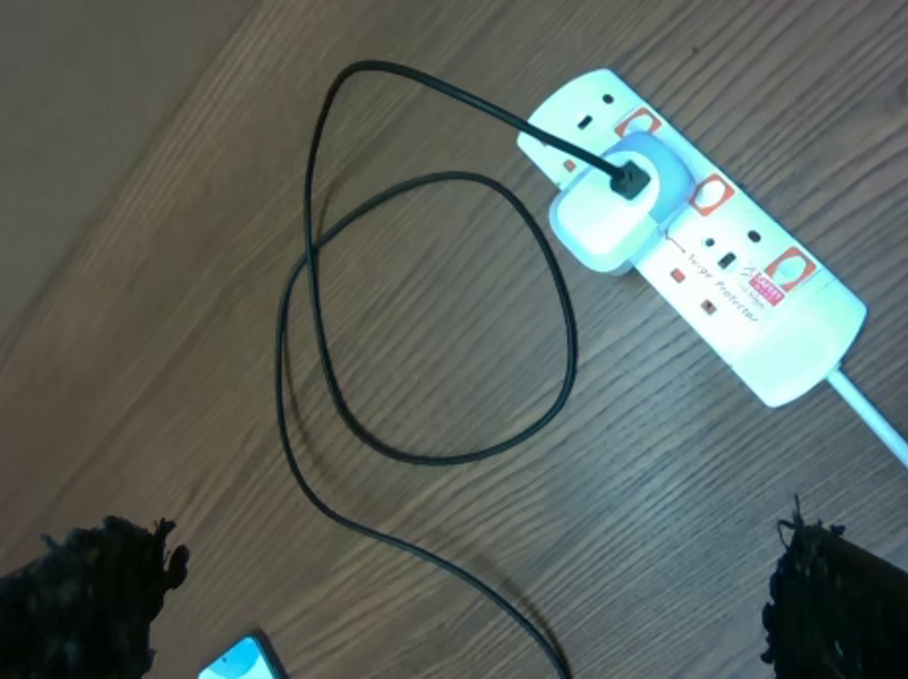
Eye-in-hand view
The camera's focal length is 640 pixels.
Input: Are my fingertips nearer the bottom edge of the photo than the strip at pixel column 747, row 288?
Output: Yes.
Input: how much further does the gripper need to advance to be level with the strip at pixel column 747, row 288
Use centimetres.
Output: I'd say 22.3 cm.
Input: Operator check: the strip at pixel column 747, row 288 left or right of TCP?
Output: right
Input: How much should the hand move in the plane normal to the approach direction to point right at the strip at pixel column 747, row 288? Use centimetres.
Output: It's 13.3 cm to the right and 4.5 cm down.
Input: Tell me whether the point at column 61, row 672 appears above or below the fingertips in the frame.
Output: The point at column 61, row 672 appears below the fingertips in the frame.
